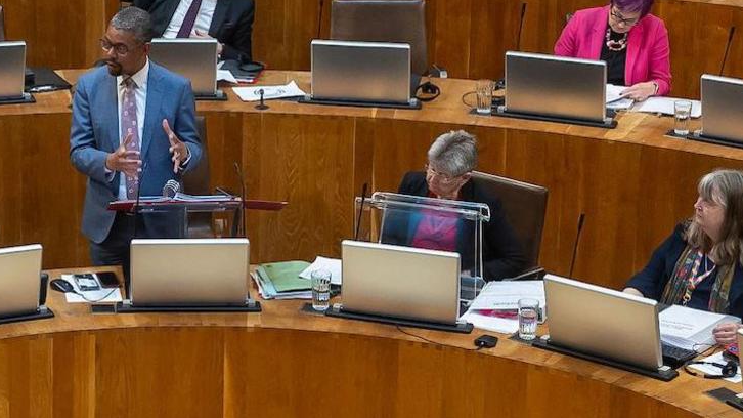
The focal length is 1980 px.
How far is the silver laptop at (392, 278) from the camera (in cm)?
592.6
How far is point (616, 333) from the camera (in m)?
5.648
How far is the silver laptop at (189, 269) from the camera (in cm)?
599.6
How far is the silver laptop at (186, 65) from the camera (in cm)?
771.1
